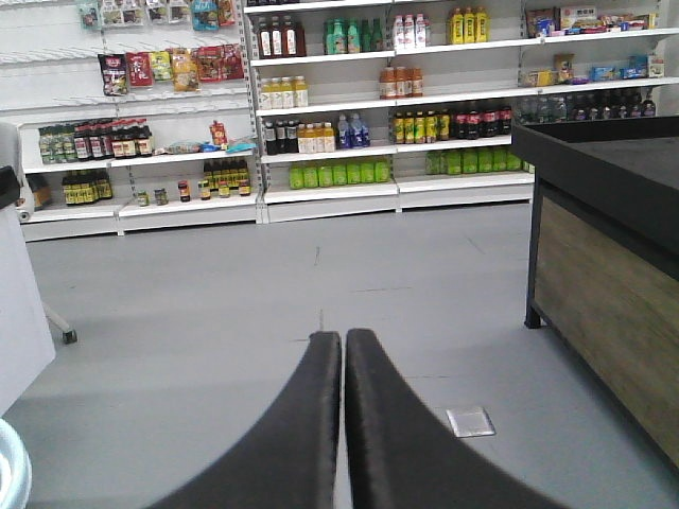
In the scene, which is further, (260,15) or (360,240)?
(260,15)

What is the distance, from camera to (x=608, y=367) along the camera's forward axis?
4.689 ft

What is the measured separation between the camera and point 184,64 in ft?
11.434

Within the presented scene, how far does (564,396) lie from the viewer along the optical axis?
161.0cm

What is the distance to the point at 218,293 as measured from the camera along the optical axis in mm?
2508

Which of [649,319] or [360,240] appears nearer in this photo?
[649,319]

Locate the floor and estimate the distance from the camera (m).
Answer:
(265, 285), 2.547 m

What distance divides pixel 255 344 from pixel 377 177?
189.0 cm

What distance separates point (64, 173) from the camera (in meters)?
3.632

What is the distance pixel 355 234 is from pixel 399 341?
125.0cm

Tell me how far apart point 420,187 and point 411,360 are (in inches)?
72.07

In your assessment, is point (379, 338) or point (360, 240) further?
point (360, 240)

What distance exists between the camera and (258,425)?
3.05 inches

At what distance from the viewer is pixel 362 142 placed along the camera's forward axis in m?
3.503

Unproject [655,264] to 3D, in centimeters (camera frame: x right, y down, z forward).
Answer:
(68.8, 5.7, 114.5)

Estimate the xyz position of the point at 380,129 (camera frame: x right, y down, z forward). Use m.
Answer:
(0.301, -0.767, 3.706)

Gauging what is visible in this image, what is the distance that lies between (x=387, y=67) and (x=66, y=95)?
2.170m

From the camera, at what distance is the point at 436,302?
225.2 cm
